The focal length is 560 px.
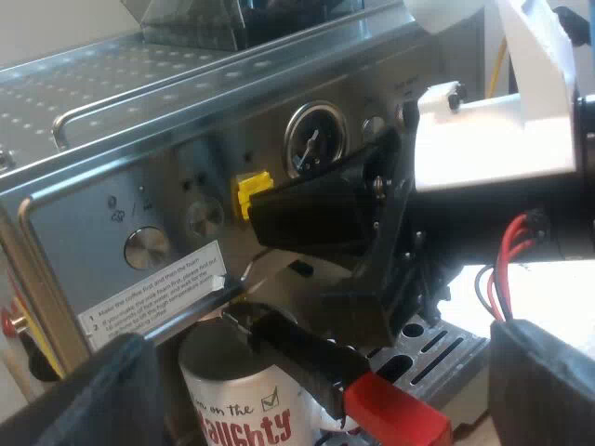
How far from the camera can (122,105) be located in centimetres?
25.1

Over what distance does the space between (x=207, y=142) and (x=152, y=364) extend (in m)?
0.142

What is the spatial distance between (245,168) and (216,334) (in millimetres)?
150

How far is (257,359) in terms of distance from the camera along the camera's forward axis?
34.1cm

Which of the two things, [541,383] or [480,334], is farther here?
[480,334]

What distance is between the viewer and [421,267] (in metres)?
0.220

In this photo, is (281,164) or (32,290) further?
(281,164)

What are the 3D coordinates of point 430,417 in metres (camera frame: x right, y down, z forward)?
(0.053, 0.075, 0.237)

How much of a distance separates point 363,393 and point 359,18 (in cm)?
19.8

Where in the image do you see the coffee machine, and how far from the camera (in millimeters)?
(139, 121), 227 millimeters

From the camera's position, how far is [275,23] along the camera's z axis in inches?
13.40

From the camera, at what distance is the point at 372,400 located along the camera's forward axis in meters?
0.249

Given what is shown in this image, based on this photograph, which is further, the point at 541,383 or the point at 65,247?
the point at 65,247

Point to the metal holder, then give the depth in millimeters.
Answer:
(307, 358), 272 millimeters

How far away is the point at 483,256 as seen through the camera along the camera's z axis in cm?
22.1

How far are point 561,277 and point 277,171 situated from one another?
0.440 m

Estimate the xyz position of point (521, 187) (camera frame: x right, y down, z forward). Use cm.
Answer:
(7.5, -1.7, 19.8)

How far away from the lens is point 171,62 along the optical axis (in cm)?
34.5

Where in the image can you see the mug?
[237,400]

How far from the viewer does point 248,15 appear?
1.095 feet
